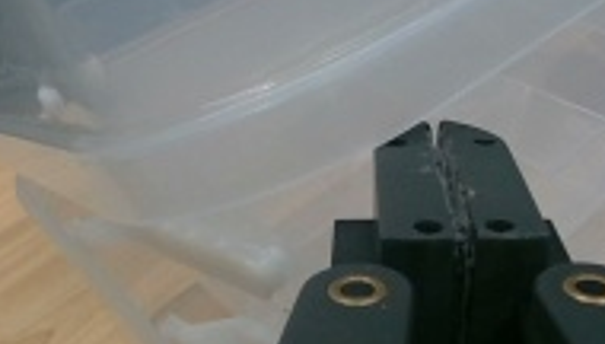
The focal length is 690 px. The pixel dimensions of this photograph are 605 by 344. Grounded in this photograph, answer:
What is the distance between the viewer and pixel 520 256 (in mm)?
81

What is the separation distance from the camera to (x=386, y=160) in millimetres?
101

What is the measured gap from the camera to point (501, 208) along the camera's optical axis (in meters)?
0.087

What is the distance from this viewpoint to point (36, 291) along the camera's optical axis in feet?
1.099

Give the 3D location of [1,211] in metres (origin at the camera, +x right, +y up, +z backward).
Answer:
(-0.157, -0.021, -0.385)

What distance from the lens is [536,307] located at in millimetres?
72

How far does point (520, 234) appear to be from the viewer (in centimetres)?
8.1

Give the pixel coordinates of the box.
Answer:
(600, 17)

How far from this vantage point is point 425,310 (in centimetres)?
8.4

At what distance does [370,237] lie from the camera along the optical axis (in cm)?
9.1

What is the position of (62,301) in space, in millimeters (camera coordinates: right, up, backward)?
(-108, -59, -328)
